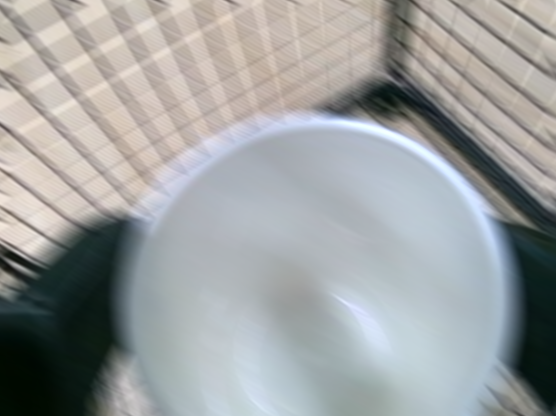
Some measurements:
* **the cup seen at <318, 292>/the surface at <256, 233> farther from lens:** the cup seen at <318, 292>
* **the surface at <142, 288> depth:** 8.3 cm
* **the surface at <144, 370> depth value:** 7.5 cm
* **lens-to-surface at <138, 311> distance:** 8.1 cm
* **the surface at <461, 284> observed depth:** 9.0 cm
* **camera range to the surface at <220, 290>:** 10.9 cm
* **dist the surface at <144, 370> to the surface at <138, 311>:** 1.1 cm
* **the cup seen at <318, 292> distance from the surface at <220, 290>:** 3.3 cm
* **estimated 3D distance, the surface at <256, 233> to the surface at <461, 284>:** 4.3 cm
